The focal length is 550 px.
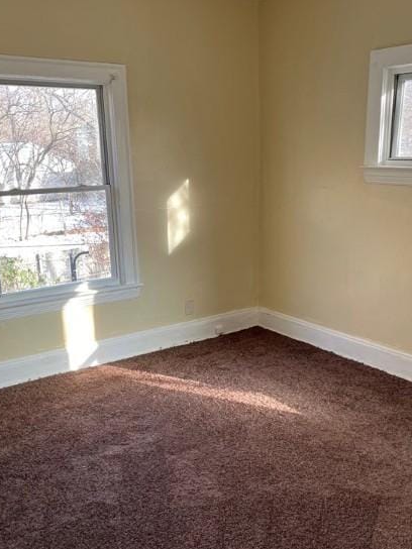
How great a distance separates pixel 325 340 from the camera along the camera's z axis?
158 inches

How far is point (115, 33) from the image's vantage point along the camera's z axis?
3591 millimetres

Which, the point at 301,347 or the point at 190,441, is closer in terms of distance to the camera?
the point at 190,441

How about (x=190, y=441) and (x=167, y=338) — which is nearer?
(x=190, y=441)

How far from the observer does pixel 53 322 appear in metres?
3.66

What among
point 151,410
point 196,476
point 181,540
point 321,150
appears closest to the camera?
point 181,540

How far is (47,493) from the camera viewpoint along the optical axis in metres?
2.43

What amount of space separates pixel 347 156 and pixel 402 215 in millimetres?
578

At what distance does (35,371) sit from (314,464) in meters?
1.96

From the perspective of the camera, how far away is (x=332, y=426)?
2.90 meters

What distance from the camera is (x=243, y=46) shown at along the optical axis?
163 inches

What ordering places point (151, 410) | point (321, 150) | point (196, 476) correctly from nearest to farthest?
1. point (196, 476)
2. point (151, 410)
3. point (321, 150)

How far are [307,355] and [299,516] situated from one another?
1.79 meters

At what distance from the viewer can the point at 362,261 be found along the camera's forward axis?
12.0ft

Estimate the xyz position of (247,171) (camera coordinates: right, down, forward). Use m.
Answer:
(0.33, -0.80, 4.33)

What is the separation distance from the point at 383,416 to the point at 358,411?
14 cm

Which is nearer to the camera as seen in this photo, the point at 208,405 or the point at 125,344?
the point at 208,405

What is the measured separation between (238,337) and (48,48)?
7.77 ft

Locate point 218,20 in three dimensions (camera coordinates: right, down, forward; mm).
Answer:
(93, -1776, 3980)

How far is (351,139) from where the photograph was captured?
3.60 metres

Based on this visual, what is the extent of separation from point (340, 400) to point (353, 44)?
220 cm

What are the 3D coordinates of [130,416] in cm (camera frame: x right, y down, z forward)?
(-42, 80, 310)

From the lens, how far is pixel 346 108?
360 centimetres
